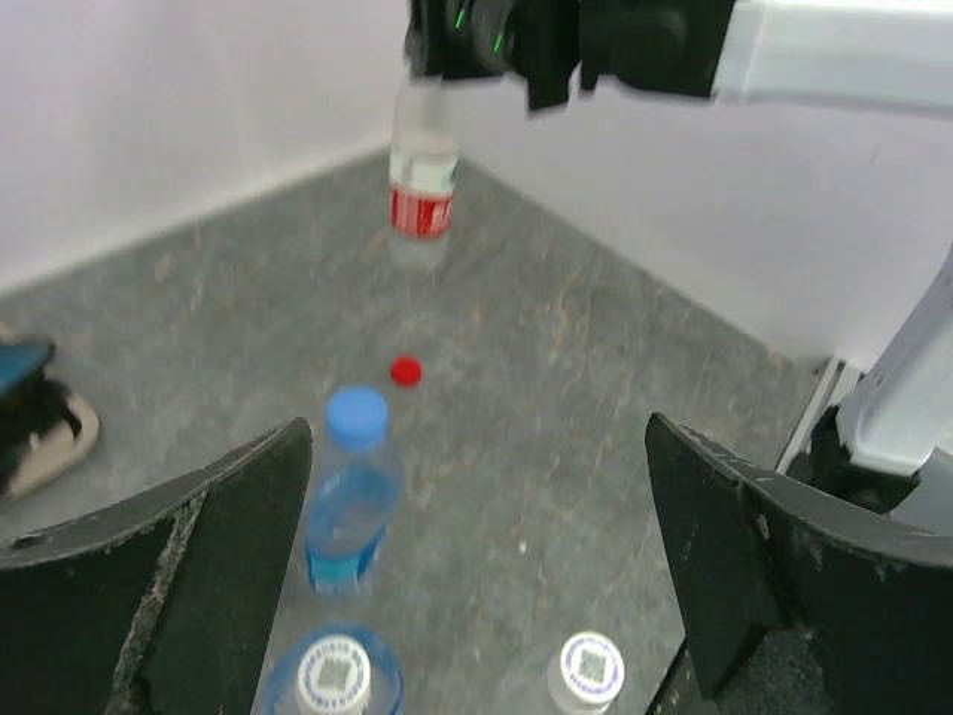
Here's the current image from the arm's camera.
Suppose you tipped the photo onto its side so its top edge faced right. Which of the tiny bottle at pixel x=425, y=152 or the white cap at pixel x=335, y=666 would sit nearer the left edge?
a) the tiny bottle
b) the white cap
b
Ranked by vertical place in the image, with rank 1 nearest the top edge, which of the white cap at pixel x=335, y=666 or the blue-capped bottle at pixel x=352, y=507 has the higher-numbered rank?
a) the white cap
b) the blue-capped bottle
a
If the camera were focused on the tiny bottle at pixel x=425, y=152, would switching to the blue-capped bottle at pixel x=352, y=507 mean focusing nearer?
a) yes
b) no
a
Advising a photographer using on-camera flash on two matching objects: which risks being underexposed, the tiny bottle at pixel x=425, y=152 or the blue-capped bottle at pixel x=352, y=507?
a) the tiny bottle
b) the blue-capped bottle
a
